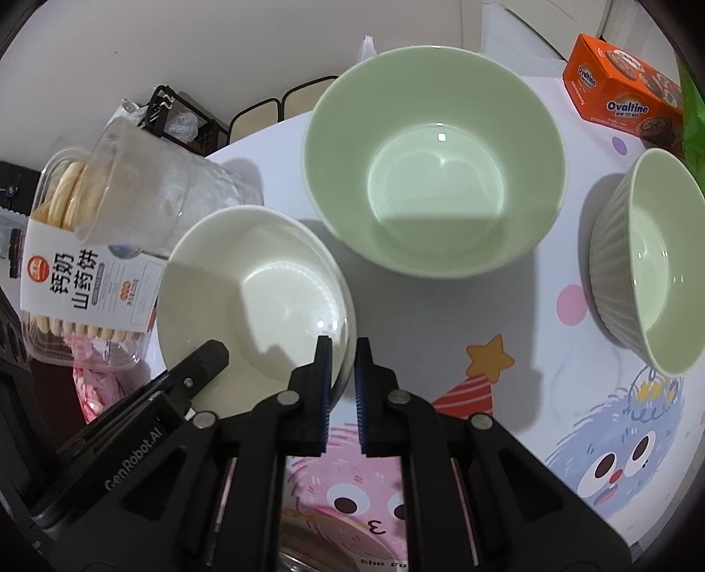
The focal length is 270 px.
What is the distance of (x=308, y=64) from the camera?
0.617 meters

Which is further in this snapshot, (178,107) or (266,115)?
(266,115)

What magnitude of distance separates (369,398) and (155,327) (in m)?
0.246

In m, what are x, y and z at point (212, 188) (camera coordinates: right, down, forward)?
(-0.079, -0.055, 0.146)

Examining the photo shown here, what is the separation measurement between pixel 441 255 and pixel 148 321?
0.863 ft

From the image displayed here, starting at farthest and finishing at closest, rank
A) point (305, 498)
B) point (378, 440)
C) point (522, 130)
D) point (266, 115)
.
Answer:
point (266, 115) > point (305, 498) > point (522, 130) > point (378, 440)

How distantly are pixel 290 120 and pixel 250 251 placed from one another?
11.4 centimetres

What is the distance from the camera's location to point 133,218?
0.350 ft

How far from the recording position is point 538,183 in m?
0.091

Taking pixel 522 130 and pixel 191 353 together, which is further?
pixel 191 353

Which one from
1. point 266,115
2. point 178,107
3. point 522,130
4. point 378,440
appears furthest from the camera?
point 266,115

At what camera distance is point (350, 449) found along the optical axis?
0.498ft

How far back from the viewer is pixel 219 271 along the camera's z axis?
6.06 inches

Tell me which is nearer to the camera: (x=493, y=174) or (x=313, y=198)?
(x=313, y=198)

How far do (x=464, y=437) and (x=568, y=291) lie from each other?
117 millimetres

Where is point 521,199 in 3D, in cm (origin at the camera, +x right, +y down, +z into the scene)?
(9.1, -4.0, 11.1)

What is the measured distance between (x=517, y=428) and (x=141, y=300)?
0.313 metres

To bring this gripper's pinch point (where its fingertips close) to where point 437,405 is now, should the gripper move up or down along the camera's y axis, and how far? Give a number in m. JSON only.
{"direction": "down", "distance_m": 0.037}

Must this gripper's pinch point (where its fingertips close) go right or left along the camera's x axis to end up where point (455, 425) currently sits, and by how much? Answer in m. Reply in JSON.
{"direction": "right", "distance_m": 0.033}

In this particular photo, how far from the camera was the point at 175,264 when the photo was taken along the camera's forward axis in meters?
0.131

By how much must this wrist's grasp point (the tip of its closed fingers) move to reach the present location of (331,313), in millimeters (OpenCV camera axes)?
(-7, -17, 21)

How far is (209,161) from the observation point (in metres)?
0.150

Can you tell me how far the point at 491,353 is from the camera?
5.12 inches

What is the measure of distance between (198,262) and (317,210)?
85mm

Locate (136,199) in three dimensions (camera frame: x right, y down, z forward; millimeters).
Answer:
(-101, -39, 101)

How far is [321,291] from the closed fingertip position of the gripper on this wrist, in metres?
0.039

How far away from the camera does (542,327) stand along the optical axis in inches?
4.74
